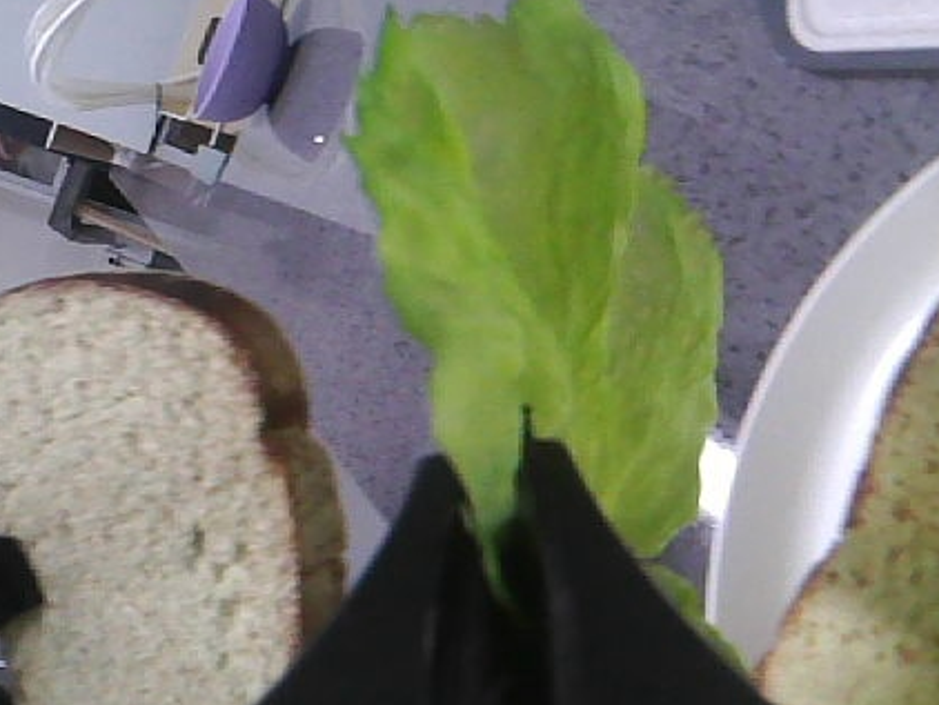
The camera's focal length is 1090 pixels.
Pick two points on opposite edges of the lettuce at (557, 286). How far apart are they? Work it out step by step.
Actual span ≈ 7.1 cm
Endpoints: (470, 21), (645, 554)
Span in the image = √((645 - 470)² + (554 - 21)²) = 561 px
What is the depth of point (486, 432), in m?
0.108
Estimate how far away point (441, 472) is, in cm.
10.7
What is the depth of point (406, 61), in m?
0.119
